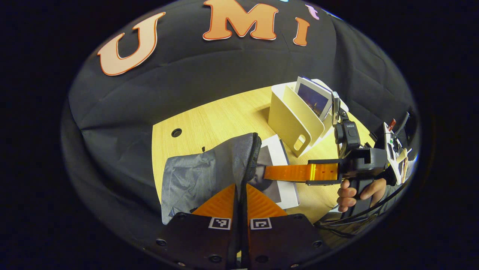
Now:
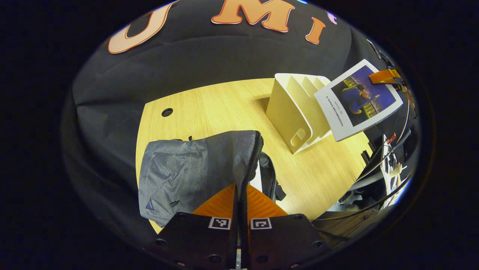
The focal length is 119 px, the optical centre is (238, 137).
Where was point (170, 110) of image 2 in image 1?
[179, 130]
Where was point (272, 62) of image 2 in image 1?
[267, 71]
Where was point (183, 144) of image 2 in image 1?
[197, 156]
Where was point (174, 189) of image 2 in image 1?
[193, 198]
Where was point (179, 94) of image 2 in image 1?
[184, 113]
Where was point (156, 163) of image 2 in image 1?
[176, 177]
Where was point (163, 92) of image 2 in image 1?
[169, 112]
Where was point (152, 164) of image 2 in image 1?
[173, 177]
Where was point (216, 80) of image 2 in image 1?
[217, 96]
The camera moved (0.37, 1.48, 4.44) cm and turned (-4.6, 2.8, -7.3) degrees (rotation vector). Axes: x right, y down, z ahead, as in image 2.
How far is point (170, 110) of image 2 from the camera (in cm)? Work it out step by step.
In image 1: (179, 130)
Lens distortion: too large to triangulate
Estimated depth ≈ 46.8 cm
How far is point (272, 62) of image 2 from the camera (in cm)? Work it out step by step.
In image 1: (267, 71)
Lens distortion: too large to triangulate
Estimated depth ≈ 53.1 cm
